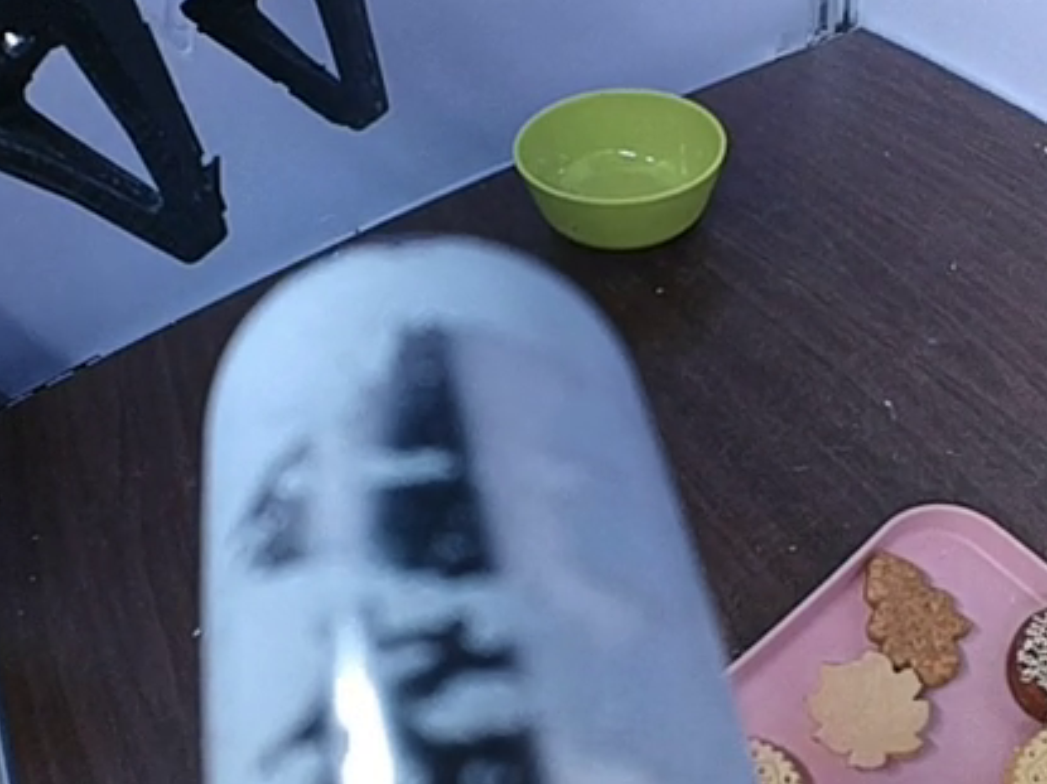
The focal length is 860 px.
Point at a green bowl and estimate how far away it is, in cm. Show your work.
Position in the image: (616, 165)
Edges: (518, 170), (720, 170)
Size in the image = 720 - 518 = 202 px
Actual size ~ 11.0 cm
Distance = focal length * actual size / size in the image = 860 * 11.0 / 202 = 46.8 cm
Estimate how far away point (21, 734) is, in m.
0.301
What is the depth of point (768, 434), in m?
0.358
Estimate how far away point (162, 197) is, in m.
0.173
